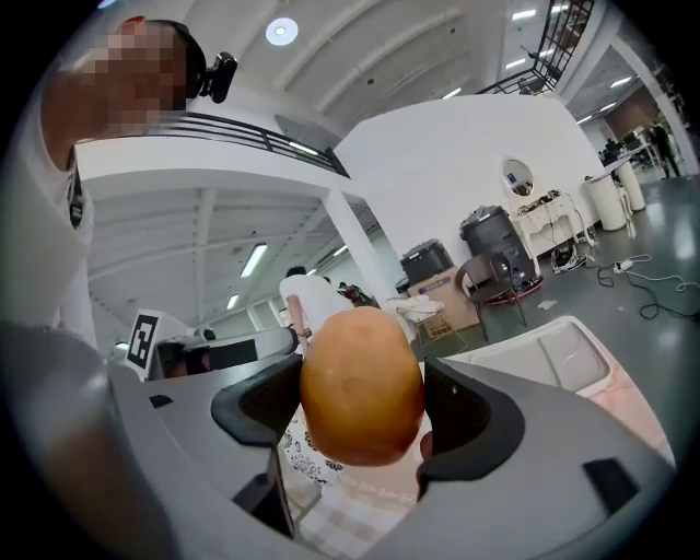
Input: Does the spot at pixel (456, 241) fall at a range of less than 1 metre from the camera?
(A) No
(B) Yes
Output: A
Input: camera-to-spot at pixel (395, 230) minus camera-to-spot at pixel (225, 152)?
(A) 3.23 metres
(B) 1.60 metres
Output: B
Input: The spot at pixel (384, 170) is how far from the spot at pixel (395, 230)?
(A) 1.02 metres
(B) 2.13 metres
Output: A
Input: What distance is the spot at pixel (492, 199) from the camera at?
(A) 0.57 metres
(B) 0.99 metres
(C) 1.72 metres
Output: C
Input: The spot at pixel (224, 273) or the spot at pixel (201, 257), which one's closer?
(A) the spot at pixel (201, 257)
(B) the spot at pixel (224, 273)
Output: A
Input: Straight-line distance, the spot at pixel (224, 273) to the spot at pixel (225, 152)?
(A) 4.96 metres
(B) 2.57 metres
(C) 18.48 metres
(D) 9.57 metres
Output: B
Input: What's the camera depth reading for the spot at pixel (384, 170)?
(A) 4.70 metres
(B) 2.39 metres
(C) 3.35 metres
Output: B
